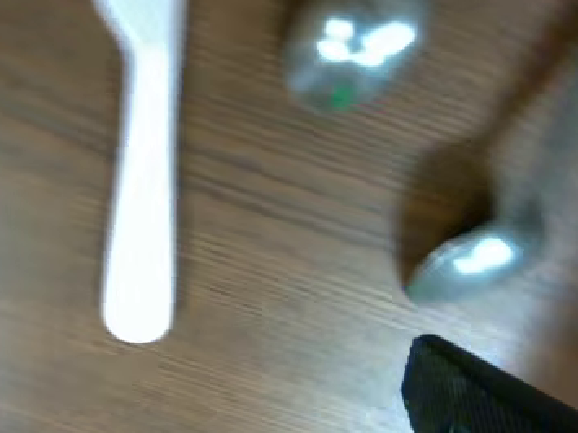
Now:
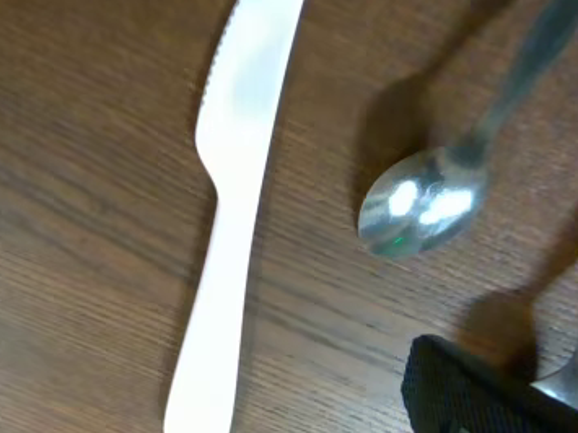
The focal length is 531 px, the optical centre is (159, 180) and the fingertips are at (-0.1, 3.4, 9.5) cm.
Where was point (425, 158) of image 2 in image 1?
out of view
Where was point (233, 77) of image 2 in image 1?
out of view
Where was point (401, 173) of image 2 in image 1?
[328, 12]
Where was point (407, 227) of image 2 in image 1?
[343, 75]
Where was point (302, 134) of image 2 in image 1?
out of view
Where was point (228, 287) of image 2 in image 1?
[155, 161]
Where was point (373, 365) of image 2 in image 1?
[320, 233]
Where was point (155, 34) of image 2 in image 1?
out of view
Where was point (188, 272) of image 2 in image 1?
[110, 149]
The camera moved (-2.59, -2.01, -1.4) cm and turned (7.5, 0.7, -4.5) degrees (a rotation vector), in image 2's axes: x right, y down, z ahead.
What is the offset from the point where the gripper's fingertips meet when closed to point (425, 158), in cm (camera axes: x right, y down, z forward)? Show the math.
In image 1: out of view, so can't triangulate
Estimated depth ≈ 14.4 cm
Right of the camera = (x − centre x) × depth / focal length = (425 − 159) × 14.4 / 531 = 7.2 cm
Down from the camera = (y − centre y) × depth / focal length = (158 − 180) × 14.4 / 531 = -0.6 cm
Offset = (right, down, depth) − fingertips = (7.2, -0.6, 14.4) − (-0.1, 3.4, 9.5) = (7.3, -4.0, 4.9) cm
Between the fingers? no
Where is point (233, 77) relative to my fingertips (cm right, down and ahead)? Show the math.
In image 1: out of view, so can't triangulate
Estimated depth ≈ 15.7 cm
Right of the camera = (x − centre x) × depth / focal length = (233 − 159) × 15.7 / 531 = 2.2 cm
Down from the camera = (y − centre y) × depth / focal length = (77 − 180) × 15.7 / 531 = -3.0 cm
Offset = (right, down, depth) − fingertips = (2.2, -3.0, 15.7) − (-0.1, 3.4, 9.5) = (2.3, -6.4, 6.2) cm
Between the fingers? no
